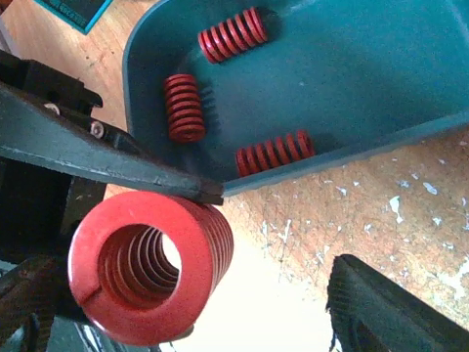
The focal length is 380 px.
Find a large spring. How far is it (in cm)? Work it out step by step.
Pixel: (234, 36)
Opposite edges: (202, 51), (262, 22)
Size in the image = √((262 - 202)² + (51 - 22)²) = 67 px
Actual size ≈ 5.3 cm
Depth = focal length · actual size / size in the image = 380 · 5.3 / 67 = 30.1 cm
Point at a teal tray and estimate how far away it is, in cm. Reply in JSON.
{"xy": [382, 3], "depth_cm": 27.8}
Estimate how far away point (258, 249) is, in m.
0.277
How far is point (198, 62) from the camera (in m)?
0.344
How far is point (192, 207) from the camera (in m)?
0.083
